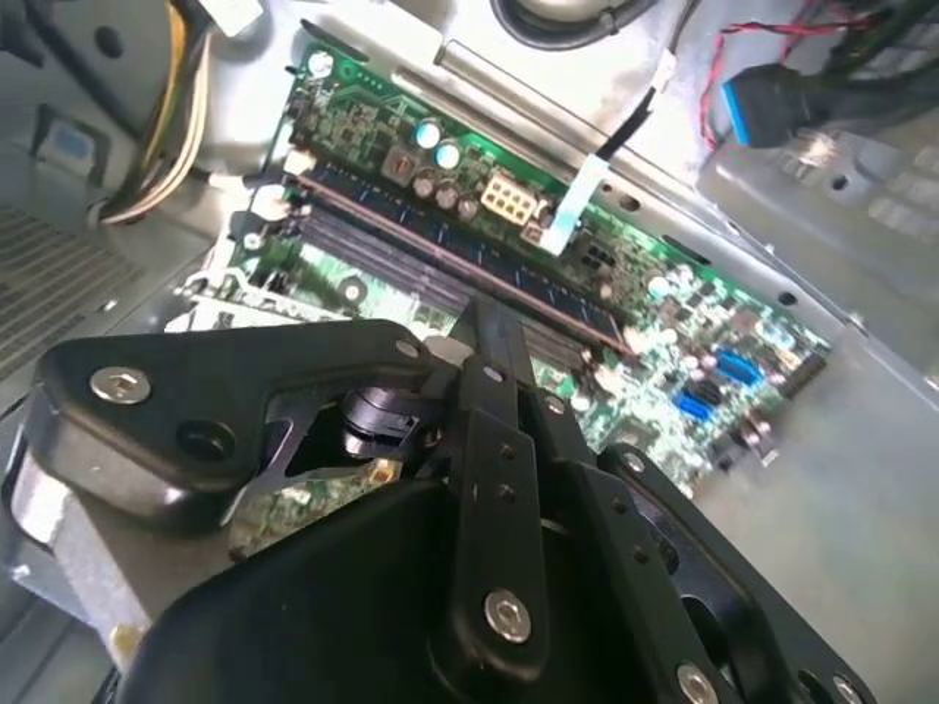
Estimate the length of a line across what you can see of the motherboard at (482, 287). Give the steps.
Actual size ~ 23.5 cm
Edges: (279, 192), (773, 425)
Size in the image = sqrt((773 - 279)**2 + (425 - 192)**2) = 546 px
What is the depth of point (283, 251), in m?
0.23
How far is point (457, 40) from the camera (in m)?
0.21
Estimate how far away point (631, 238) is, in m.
0.23
